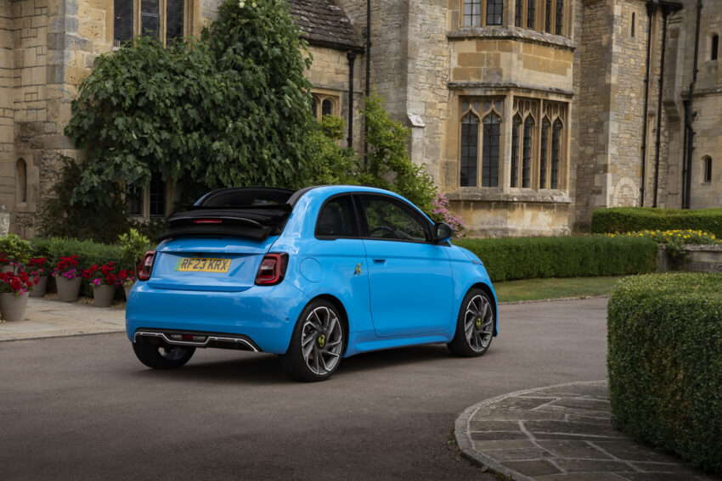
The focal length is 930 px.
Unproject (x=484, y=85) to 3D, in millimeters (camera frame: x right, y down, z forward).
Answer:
(3300, -4150, 24797)

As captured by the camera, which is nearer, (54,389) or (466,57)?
(54,389)

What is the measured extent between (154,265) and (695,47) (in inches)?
1118

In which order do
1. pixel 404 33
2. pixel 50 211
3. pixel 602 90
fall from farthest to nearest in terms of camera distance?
pixel 602 90
pixel 404 33
pixel 50 211

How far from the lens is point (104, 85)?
16.0 m

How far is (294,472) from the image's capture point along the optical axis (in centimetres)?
502

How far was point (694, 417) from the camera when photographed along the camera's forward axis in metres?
4.97

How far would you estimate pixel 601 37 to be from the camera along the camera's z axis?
29391 mm

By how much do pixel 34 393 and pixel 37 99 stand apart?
10.6m

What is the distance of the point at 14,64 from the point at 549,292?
11018 mm

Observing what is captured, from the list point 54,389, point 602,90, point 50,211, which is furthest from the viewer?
point 602,90

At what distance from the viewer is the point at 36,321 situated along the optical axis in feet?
39.1

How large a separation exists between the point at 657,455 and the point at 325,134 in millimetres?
18158

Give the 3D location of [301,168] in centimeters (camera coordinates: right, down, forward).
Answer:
(-120, -147, 1886)

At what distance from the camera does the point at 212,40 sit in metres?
18.6

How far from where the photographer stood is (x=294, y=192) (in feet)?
27.3

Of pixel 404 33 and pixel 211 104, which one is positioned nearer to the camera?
pixel 211 104

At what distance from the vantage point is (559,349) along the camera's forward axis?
10.4 m

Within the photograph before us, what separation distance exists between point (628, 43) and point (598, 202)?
17.4 feet

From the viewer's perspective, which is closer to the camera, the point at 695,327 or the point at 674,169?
the point at 695,327

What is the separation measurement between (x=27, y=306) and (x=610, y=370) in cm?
1007

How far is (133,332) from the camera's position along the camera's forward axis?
26.2ft

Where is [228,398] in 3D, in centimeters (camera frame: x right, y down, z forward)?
(-102, 121, 711)
